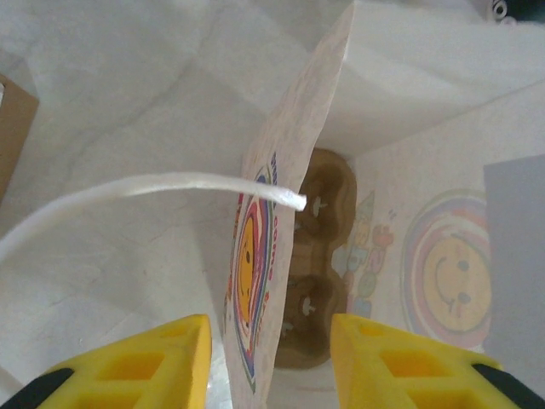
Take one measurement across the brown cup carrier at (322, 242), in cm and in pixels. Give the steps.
Real size ≈ 21.3 cm
Edges: (306, 367), (335, 154)
Apparent size = √((335 - 306)² + (367 - 154)²) = 215 px
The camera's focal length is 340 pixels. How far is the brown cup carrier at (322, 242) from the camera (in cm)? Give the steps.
Depth = focal length · real size / apparent size = 340 · 21.3 / 215 = 33.7 cm
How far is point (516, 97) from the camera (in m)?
0.171
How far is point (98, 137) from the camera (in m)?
0.345
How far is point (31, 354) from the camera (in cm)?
32.4
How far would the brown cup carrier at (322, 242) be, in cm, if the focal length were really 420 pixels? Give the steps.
Depth = focal length · real size / apparent size = 420 · 21.3 / 215 = 41.6 cm
